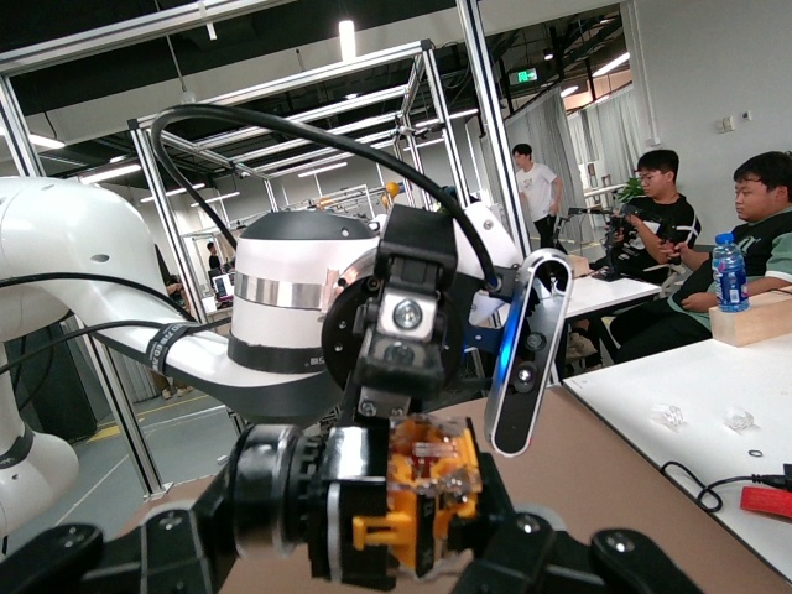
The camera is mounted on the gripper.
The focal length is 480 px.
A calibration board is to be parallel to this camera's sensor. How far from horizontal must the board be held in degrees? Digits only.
81
